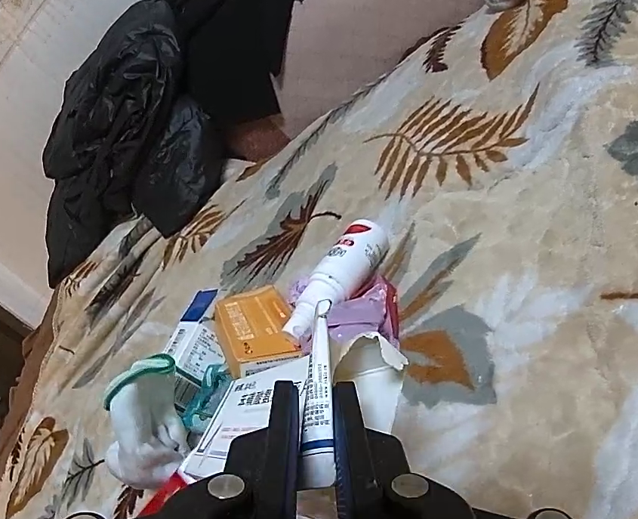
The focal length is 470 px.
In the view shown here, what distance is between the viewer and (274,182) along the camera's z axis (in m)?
0.54

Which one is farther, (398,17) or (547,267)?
(398,17)

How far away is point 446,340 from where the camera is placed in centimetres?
23.5

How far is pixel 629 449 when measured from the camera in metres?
0.13

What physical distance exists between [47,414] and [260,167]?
0.45 metres

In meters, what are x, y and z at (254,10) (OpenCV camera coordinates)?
(-0.089, -0.353, 0.587)

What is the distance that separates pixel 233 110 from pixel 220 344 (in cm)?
41.3

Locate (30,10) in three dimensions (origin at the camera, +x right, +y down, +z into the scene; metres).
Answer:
(-0.603, -0.533, 0.739)

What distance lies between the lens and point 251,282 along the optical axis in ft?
1.36

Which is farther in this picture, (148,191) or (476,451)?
(148,191)

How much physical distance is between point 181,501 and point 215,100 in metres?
0.63

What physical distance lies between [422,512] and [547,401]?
0.13 m

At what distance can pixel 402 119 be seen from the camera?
1.411 feet

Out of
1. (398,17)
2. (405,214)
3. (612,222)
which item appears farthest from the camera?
(398,17)

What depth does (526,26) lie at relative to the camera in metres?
0.39

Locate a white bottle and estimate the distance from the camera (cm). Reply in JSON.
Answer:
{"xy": [342, 274], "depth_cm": 28.1}

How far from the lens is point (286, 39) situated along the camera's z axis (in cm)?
58.6

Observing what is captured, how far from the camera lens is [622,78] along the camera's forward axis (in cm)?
24.6
